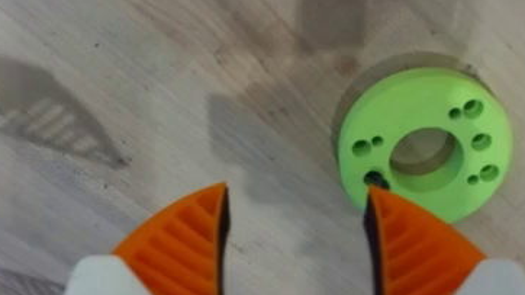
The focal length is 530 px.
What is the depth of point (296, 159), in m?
0.298
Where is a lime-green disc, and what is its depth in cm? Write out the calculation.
Pixel: (425, 98)
Endpoints: (342, 128), (511, 156)
Size in pixels = sqrt((511 - 342)**2 + (156 - 128)**2) = 171 px
Real size ~ 8.9 cm
Depth = focal length * real size / size in pixels = 530 * 8.9 / 171 = 27.6 cm
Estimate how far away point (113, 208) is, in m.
0.316
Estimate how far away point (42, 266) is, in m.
0.339
